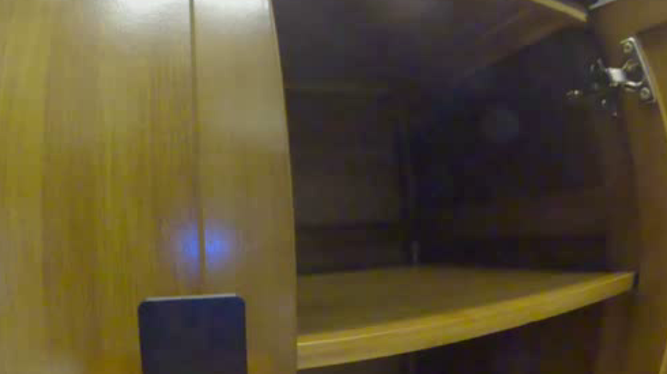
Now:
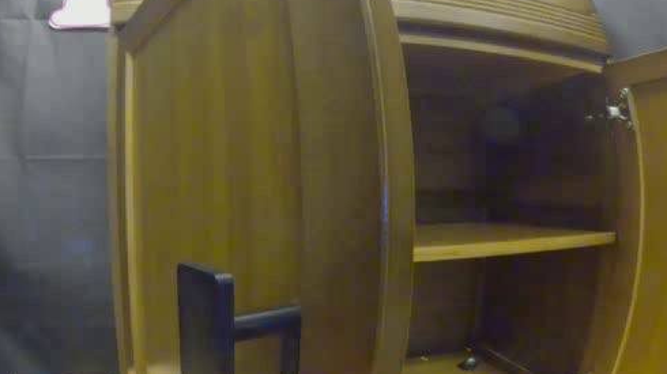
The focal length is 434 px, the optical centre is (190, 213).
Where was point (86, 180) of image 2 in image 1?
out of view
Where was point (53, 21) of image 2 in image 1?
out of view
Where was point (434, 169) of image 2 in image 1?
[339, 195]
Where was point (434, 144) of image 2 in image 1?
[336, 157]
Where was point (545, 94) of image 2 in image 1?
[498, 70]
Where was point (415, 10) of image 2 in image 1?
out of view
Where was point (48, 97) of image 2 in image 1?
out of view
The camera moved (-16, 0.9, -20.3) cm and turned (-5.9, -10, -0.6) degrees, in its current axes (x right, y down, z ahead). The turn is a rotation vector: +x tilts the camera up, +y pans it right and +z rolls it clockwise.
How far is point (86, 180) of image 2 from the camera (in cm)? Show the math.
Match in image 1: out of view, so can't triangulate
Depth ≈ 100.3 cm
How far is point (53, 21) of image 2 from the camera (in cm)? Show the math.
Match in image 1: out of view, so can't triangulate
Depth ≈ 102.6 cm
